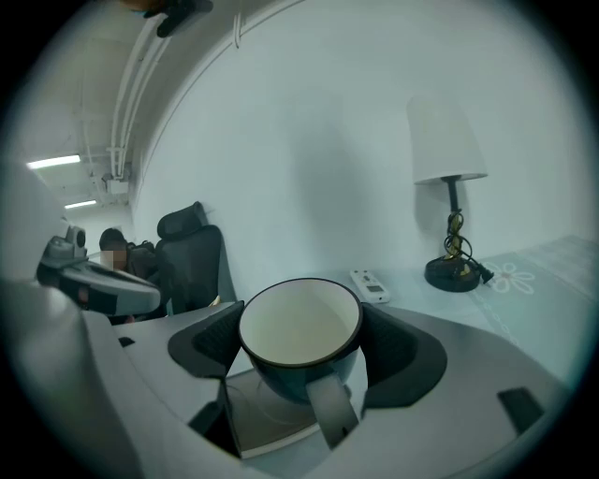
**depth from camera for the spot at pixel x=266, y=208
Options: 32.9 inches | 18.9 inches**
18.9 inches

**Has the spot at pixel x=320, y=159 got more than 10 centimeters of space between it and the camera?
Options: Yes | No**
Yes

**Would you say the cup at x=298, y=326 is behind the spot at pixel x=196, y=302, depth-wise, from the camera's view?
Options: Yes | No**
No

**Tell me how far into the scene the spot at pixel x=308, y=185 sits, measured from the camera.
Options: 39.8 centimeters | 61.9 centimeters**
39.8 centimeters

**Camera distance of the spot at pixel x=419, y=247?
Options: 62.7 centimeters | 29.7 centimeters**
29.7 centimeters

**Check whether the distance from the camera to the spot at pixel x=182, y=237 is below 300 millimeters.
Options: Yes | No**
No

